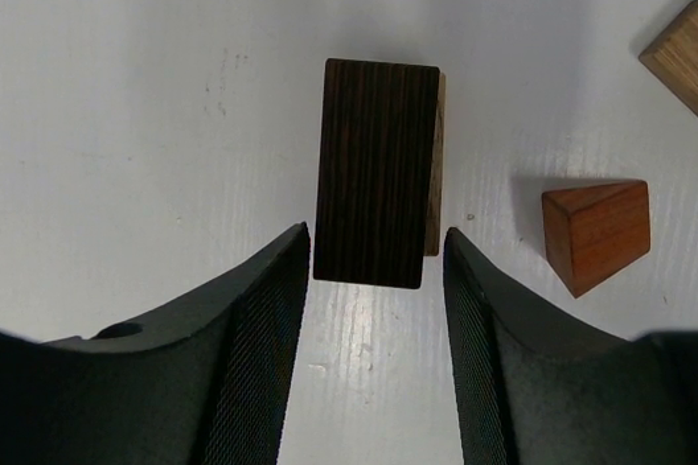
When swapping the dark block @ [377, 139] and the reddish-brown wooden block @ [595, 225], which object travels toward the left of the frame: the dark block @ [377, 139] or the reddish-brown wooden block @ [595, 225]?
the reddish-brown wooden block

The gripper is over the reddish-brown wooden block @ [595, 225] and must go to the dark block @ [377, 139]. Which way across the image should it move, right or left?
left

